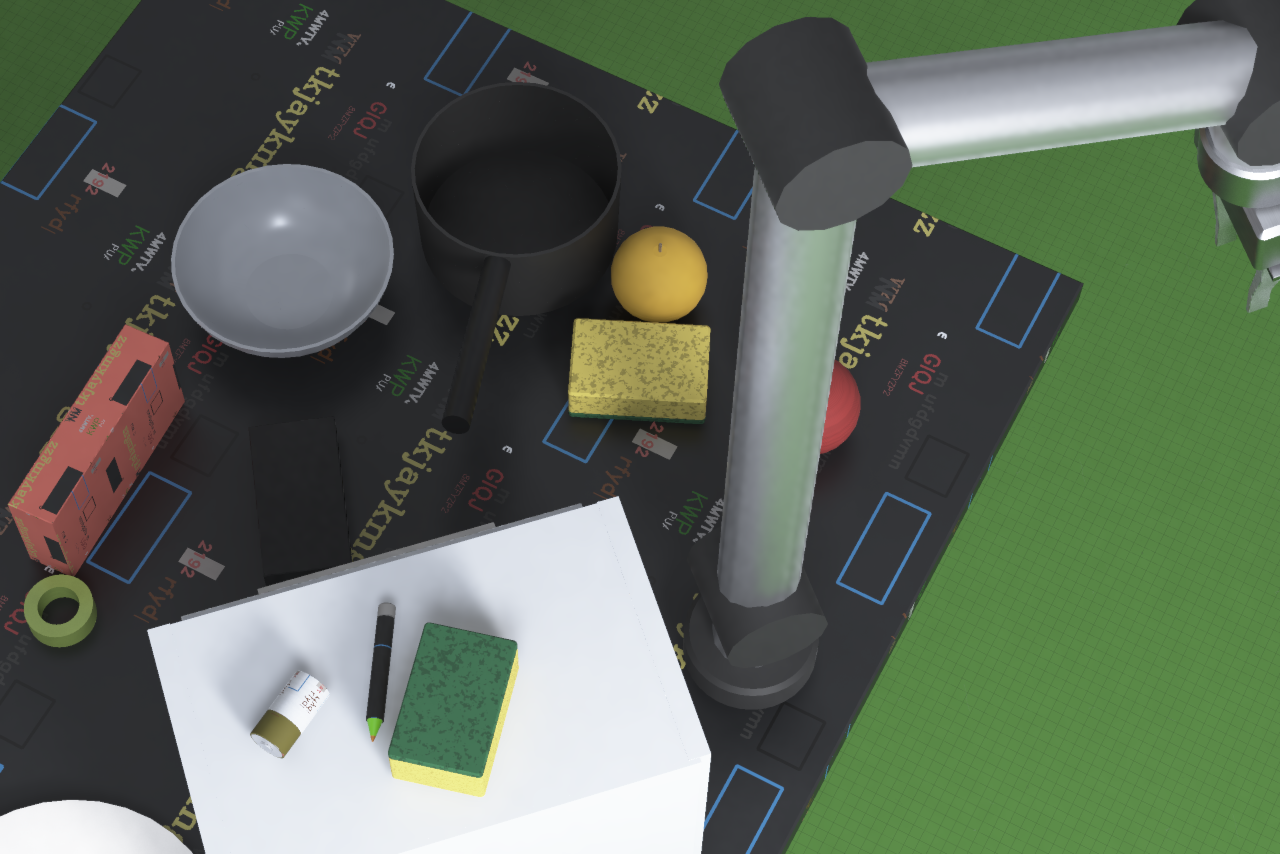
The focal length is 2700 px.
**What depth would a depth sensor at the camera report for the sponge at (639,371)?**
2.16 metres

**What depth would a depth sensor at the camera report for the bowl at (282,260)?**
2.24 metres

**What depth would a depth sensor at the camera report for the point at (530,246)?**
2.25 metres

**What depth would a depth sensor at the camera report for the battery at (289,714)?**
1.68 metres

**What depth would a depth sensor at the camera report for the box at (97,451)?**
2.05 metres

